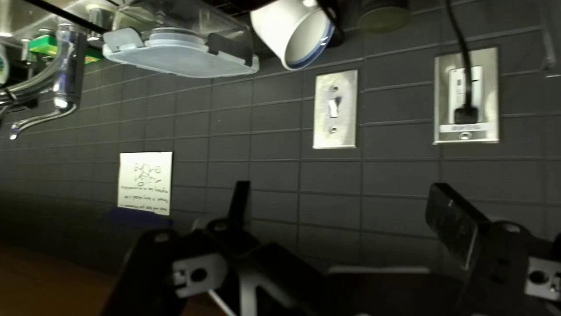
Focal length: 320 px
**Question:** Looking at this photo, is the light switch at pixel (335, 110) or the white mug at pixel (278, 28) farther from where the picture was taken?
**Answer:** the light switch

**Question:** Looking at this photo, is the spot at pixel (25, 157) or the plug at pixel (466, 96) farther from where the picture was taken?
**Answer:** the spot at pixel (25, 157)

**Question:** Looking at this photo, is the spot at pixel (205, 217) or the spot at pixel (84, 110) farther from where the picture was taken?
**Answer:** the spot at pixel (84, 110)

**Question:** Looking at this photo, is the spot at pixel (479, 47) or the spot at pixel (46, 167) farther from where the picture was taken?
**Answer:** the spot at pixel (46, 167)

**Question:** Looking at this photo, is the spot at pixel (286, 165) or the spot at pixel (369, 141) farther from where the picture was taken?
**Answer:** the spot at pixel (286, 165)

